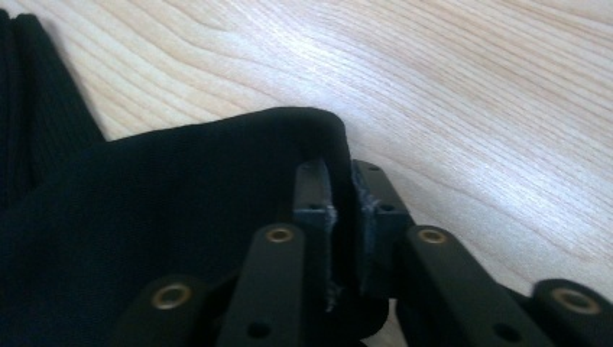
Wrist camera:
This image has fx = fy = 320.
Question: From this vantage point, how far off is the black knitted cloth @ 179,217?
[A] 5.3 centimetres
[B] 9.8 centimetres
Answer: B

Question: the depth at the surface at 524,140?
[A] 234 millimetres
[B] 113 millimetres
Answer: B

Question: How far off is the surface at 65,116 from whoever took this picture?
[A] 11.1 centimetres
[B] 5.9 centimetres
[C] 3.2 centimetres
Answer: A

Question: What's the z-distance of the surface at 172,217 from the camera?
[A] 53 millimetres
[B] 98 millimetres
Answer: B

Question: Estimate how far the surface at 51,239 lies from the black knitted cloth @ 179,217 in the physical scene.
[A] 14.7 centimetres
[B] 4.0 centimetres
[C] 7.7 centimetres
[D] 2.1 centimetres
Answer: B

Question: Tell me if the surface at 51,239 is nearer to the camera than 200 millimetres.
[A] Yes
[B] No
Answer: A

